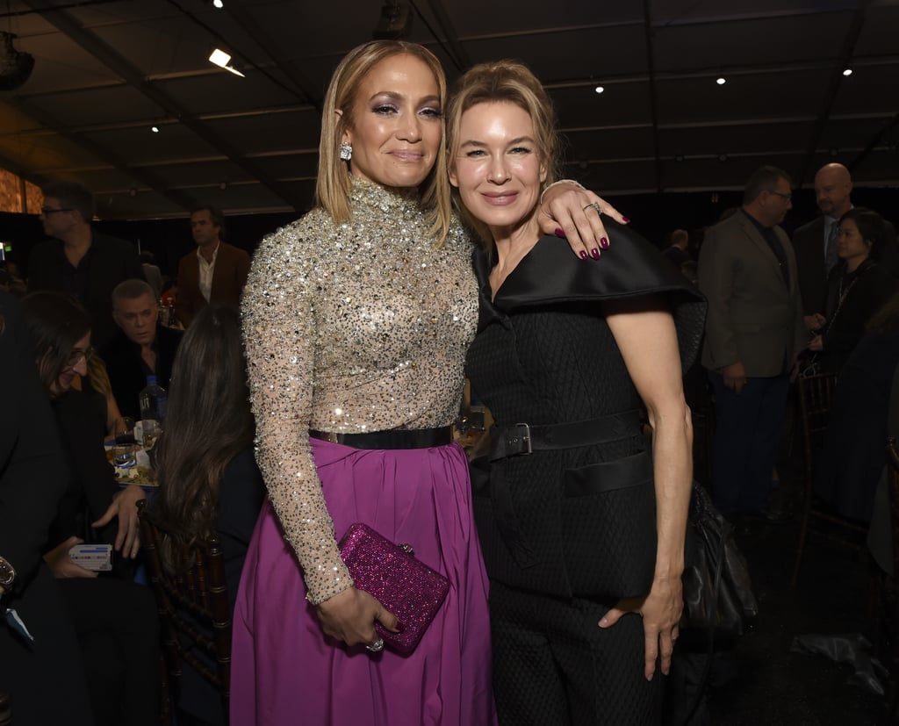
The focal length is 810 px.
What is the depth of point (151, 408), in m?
3.55
